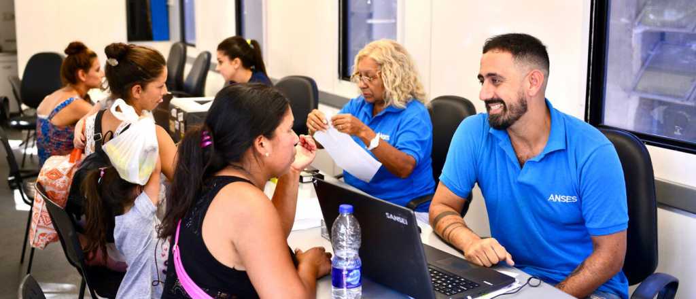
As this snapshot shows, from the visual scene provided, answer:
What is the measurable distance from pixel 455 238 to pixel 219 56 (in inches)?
119

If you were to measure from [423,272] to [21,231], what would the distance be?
158 inches

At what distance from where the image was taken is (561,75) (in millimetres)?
2973

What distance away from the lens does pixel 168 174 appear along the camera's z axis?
2.65 metres

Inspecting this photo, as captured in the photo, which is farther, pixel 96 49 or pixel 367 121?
pixel 96 49

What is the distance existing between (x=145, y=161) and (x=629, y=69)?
6.06 ft

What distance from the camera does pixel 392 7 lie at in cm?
447

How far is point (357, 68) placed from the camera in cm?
316

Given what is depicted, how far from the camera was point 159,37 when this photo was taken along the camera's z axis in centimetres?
941

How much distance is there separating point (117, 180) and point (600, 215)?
155cm

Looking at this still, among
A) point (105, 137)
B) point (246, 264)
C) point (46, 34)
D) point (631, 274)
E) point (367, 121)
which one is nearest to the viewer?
point (246, 264)

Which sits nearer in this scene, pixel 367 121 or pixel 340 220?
pixel 340 220

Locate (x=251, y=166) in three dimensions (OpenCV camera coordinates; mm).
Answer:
(-242, 44, 1773)

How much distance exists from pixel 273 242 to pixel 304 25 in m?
4.03

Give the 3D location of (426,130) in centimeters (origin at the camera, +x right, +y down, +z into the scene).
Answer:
(34, -8, 302)

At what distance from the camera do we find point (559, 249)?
2201 mm

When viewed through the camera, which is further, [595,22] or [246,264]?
[595,22]

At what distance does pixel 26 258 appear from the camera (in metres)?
4.31

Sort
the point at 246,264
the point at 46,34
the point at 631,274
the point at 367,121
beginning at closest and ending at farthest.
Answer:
the point at 246,264 < the point at 631,274 < the point at 367,121 < the point at 46,34

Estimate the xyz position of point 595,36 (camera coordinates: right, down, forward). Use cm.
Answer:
(99, -45, 282)

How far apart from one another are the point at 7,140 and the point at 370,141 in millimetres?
2057

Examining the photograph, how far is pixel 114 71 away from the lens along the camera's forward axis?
2.92 meters

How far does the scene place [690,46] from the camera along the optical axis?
2.49 m
